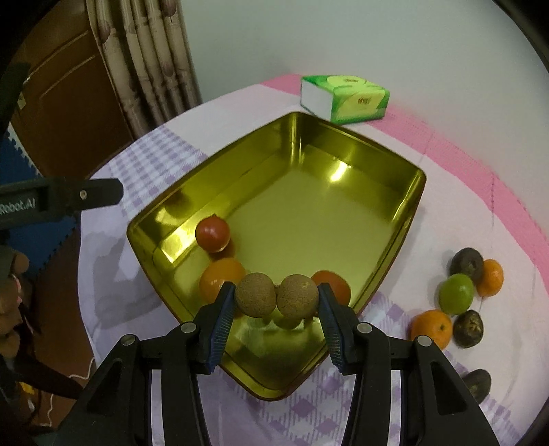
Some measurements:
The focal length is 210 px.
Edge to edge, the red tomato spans 3 cm.
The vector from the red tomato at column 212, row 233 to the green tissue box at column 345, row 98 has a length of 27 cm.
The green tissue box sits 26 cm from the camera.
